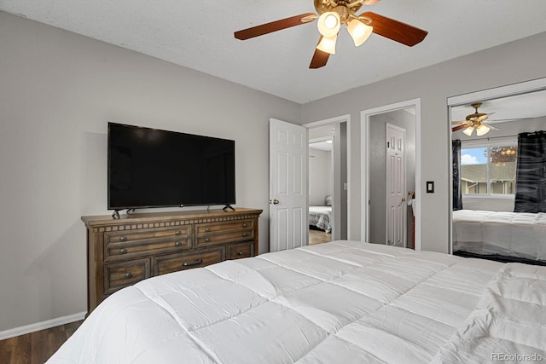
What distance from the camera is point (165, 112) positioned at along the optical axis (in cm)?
296

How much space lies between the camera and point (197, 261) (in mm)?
2633

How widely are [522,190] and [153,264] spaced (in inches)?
153

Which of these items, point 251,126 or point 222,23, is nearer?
point 222,23

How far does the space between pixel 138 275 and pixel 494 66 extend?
3.81 metres

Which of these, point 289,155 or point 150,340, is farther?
point 289,155

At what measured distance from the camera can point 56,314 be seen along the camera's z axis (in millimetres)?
2316

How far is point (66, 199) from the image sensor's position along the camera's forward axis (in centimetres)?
237

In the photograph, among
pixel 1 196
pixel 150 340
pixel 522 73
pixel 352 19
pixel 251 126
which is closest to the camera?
pixel 150 340

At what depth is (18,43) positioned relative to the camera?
219 centimetres

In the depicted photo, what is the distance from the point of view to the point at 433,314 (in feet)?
3.16

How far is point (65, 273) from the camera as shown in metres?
2.36

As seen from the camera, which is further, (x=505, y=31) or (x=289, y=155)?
(x=289, y=155)

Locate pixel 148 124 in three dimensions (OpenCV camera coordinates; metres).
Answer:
(-1.30, -0.59, 2.84)

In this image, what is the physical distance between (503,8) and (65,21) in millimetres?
3461

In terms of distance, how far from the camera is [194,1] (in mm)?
1989

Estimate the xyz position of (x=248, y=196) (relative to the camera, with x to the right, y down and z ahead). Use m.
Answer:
(-0.33, 0.20, 3.71)

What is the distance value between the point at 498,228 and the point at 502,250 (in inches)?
10.1

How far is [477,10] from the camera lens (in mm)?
2092

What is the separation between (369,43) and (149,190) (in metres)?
2.50

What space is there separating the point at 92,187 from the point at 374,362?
2.65m

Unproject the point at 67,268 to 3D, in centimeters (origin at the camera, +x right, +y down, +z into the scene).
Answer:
(-178, 75, 237)

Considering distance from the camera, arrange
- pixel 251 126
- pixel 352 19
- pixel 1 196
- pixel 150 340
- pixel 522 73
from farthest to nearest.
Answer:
pixel 251 126
pixel 522 73
pixel 1 196
pixel 352 19
pixel 150 340
